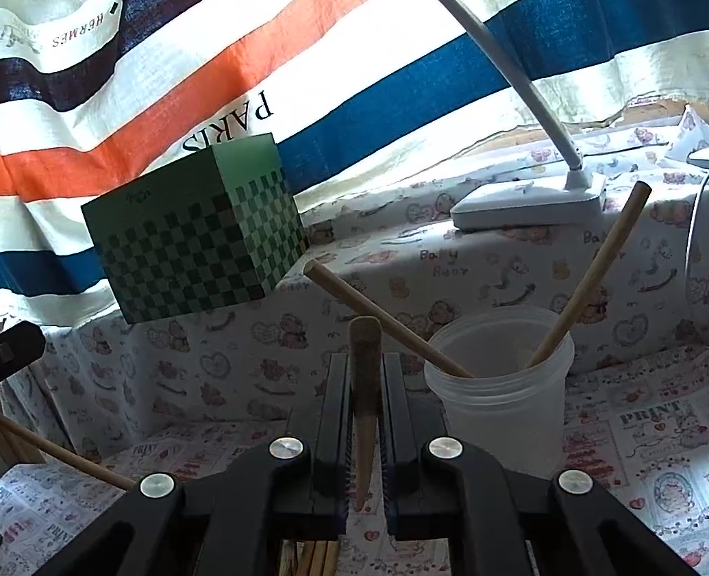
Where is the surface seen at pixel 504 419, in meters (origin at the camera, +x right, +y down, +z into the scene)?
(0.087, 0.078, 0.227)

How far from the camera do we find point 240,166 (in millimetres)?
337

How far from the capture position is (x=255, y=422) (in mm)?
424

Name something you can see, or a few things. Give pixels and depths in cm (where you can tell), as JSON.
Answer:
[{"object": "long wooden stick", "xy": [48, 448]}, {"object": "translucent plastic cup", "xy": [496, 390], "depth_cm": 21.9}, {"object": "wooden-handled utensil", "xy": [364, 398], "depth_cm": 10.8}]

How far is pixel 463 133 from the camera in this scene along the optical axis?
1.277 feet

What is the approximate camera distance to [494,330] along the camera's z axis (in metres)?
0.299

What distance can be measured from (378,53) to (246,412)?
1.306 feet

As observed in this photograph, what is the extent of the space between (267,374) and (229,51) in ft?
1.161

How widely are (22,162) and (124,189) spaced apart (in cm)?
20.7

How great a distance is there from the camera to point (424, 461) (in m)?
0.080

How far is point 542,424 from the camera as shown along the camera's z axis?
0.232m

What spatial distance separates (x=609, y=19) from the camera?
25.6cm

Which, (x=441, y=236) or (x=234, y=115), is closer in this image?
(x=441, y=236)

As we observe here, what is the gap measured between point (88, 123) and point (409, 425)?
49.0 centimetres

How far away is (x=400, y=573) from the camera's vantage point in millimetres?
216

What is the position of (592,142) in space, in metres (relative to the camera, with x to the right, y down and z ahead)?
(0.255, -0.152, 0.379)

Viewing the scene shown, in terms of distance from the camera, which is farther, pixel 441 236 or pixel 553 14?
pixel 441 236

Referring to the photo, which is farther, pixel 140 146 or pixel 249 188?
pixel 140 146
